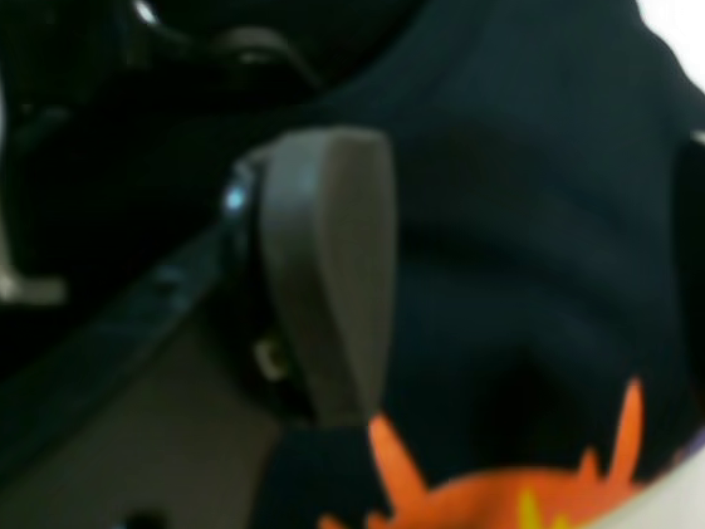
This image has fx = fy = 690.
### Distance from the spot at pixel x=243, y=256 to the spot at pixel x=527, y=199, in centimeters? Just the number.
12.3

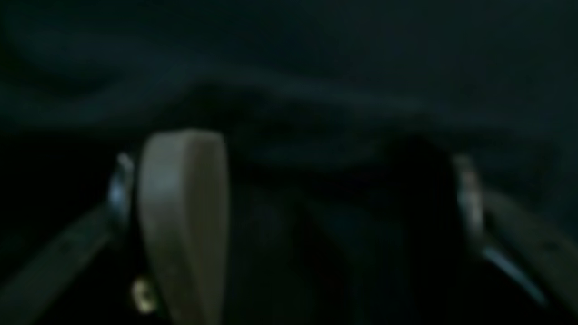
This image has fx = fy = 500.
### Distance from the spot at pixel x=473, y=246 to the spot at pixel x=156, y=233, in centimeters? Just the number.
5.1

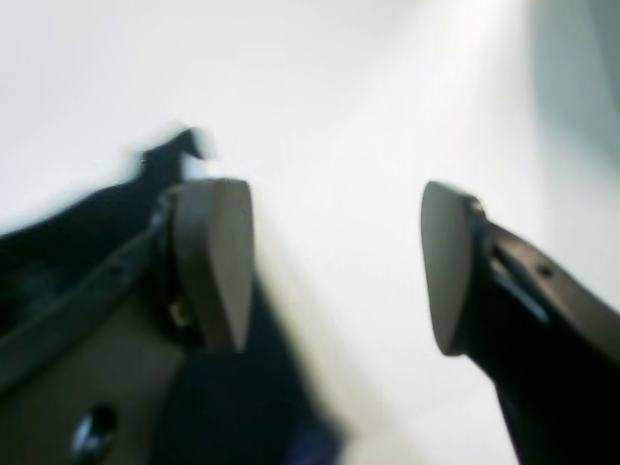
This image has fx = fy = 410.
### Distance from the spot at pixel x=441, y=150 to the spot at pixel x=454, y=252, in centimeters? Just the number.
23.3

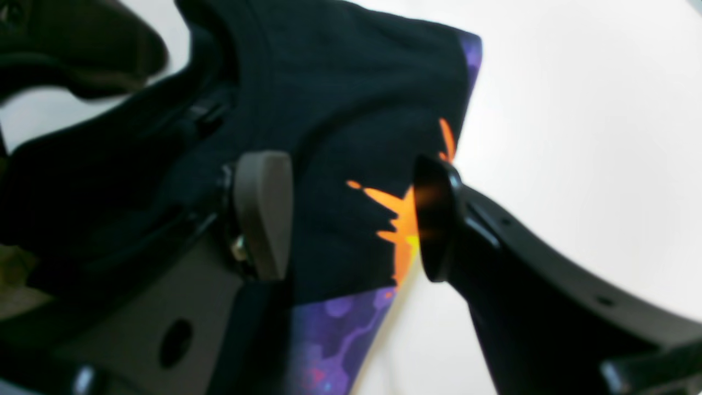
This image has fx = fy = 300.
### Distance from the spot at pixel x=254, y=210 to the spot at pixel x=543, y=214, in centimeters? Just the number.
20.9

